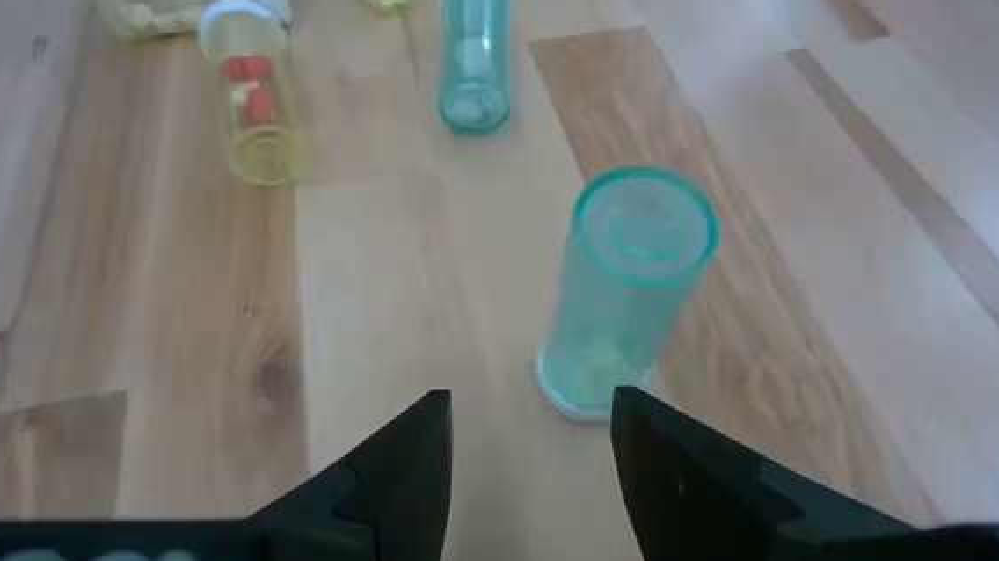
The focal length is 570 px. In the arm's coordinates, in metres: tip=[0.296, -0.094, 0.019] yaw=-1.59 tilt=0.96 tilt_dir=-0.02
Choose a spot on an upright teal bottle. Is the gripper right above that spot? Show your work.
Upright teal bottle: pixel (618, 294)
Where the gripper would land: (530, 462)
Gap right in the picture ~ 0.012 m
Gap up in the picture ~ 0.008 m
Picture right, in the arm's axes = (cos(yaw), sin(yaw)) = (cos(-1.59), sin(-1.59)) = (-0.019, -1.000)
Picture up, in the arm's axes = (-sin(yaw), cos(yaw)) = (1.000, -0.019)
Move = gap right * picture right + gap up * picture up = 0.012 * (-0.019, -1.000) + 0.008 * (1.000, -0.019) = (0.008, -0.012) m
New position = tip + move = (0.296, -0.094) + (0.008, -0.012) = (0.304, -0.106) m
Length of the move = sqrt(0.008**2 + (-0.012)**2) = 0.014 m
Lined up (within 0.02 m)? 0.014 < 0.02, so yes
